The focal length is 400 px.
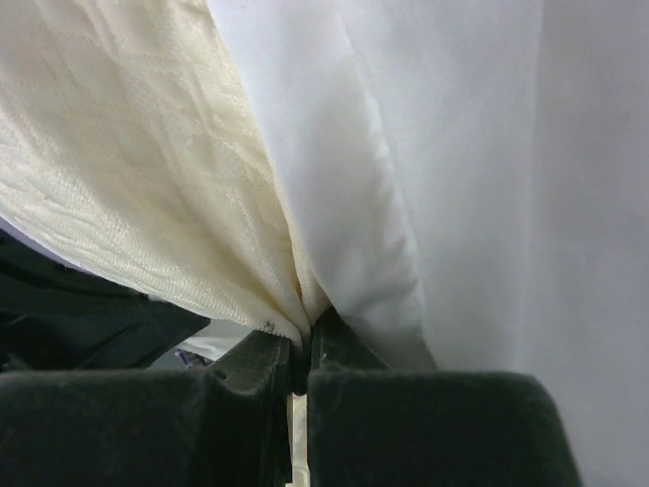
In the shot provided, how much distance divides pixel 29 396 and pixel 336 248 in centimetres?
8.3

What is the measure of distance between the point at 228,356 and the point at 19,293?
0.171m

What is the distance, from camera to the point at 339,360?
80mm

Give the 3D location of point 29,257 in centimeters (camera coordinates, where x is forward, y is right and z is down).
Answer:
(21.2, -16.1, 0.6)

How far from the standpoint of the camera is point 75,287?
0.213 metres

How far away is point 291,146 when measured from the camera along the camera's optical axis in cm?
10.3

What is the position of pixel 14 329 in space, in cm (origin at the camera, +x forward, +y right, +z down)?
(19.4, -15.5, 4.1)

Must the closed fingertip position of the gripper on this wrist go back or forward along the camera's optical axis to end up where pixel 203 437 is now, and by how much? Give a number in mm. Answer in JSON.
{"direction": "back", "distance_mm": 114}

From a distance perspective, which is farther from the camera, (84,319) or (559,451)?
(84,319)

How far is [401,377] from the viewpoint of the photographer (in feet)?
0.107

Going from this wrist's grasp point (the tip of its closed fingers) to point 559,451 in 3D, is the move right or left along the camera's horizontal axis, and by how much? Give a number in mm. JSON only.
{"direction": "right", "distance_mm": 23}

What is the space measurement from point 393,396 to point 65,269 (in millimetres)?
241

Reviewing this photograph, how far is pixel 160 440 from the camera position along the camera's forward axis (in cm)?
2.9

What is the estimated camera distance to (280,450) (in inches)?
2.31

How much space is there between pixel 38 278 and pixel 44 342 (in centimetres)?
3.3

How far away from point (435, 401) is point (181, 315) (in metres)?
0.211

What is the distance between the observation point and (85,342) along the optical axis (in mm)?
210

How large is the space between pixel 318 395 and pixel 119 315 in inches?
8.28

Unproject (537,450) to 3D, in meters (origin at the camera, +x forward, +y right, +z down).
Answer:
(0.029, 0.015, 0.015)

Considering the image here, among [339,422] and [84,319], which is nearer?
[339,422]

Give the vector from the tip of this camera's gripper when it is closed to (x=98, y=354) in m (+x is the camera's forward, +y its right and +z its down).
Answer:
(0.066, -0.119, 0.040)

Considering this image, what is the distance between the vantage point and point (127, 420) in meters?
0.030

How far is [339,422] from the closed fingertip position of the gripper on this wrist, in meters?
0.119

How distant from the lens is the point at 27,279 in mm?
202

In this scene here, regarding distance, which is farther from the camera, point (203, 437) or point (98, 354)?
point (98, 354)
